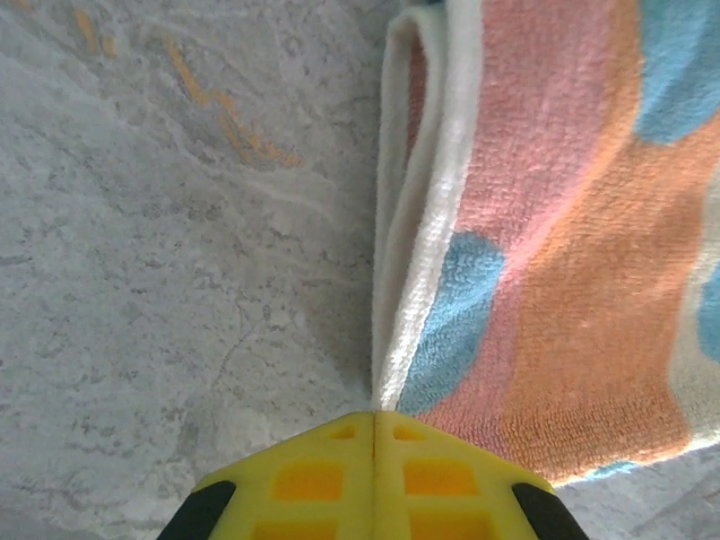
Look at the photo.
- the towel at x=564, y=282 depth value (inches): 4.7
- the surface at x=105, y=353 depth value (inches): 3.5
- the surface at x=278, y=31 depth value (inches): 3.5
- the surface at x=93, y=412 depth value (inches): 3.5
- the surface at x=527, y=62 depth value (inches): 3.6
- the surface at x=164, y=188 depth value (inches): 3.4
